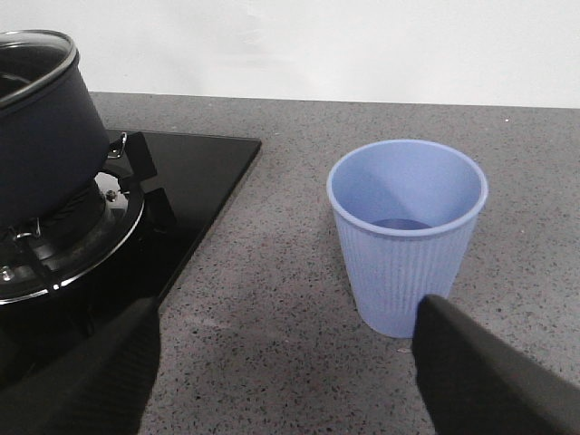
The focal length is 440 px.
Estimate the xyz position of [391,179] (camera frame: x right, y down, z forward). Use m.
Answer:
(0.060, -0.017, 0.269)

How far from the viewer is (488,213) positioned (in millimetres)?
367

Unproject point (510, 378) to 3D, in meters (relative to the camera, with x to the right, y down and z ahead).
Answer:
(0.038, 0.029, 0.077)

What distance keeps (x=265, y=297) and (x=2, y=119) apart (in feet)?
0.683

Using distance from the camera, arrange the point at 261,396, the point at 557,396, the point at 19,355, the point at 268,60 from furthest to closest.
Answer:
the point at 268,60, the point at 19,355, the point at 261,396, the point at 557,396

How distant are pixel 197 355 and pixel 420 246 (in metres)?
0.174

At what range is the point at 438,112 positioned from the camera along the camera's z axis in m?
0.489

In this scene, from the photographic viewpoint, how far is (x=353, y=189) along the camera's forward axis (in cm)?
26.4

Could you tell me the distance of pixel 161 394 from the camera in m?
0.282

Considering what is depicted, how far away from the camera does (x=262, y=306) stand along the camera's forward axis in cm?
32.4

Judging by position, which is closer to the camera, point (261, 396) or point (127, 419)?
point (127, 419)

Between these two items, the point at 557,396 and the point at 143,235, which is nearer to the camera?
the point at 557,396

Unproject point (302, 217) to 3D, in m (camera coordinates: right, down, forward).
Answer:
(0.008, 0.008, 0.395)

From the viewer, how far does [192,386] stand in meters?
0.284

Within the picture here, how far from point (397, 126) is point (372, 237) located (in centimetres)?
29.4

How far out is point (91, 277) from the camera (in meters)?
0.361

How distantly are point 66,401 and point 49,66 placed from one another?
346mm

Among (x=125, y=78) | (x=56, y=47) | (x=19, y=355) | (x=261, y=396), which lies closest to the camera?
(x=261, y=396)

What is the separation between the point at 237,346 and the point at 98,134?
206mm

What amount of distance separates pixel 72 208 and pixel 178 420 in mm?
198

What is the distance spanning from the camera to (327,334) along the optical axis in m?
0.299

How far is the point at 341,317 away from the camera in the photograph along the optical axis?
1.009ft

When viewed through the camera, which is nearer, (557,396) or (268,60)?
(557,396)
